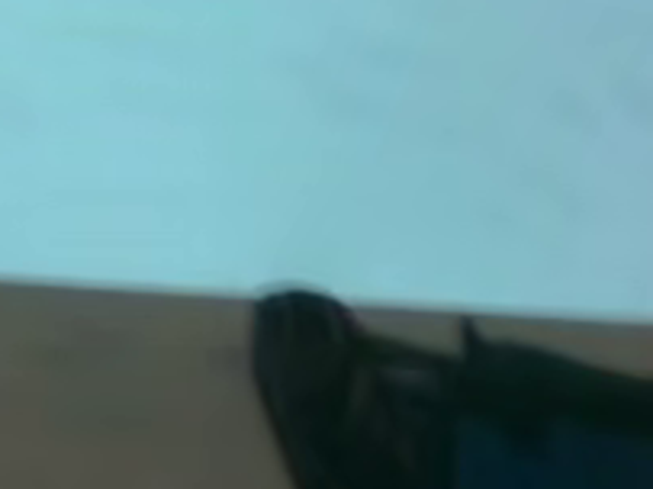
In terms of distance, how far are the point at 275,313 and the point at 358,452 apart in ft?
0.429

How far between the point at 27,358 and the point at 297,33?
229mm

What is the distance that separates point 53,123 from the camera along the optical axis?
584mm

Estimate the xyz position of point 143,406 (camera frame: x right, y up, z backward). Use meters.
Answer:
(-0.090, -0.081, -0.515)

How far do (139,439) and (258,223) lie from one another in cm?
18.4

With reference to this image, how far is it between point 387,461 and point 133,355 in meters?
0.151

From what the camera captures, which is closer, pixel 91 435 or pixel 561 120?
pixel 91 435

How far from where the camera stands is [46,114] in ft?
1.909

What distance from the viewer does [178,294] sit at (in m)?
0.638

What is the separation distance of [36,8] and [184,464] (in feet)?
0.856

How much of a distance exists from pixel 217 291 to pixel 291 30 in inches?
6.30

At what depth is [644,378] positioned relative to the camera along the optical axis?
610mm

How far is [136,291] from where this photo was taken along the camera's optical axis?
633mm

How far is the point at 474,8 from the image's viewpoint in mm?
608

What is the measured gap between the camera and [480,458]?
49.1 cm

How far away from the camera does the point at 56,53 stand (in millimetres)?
570

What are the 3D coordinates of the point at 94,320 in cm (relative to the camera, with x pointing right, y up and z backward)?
(-13.1, -4.3, -58.8)

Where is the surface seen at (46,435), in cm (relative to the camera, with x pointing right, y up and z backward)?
(-13.0, -9.0, -47.5)

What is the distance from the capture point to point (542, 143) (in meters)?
0.645
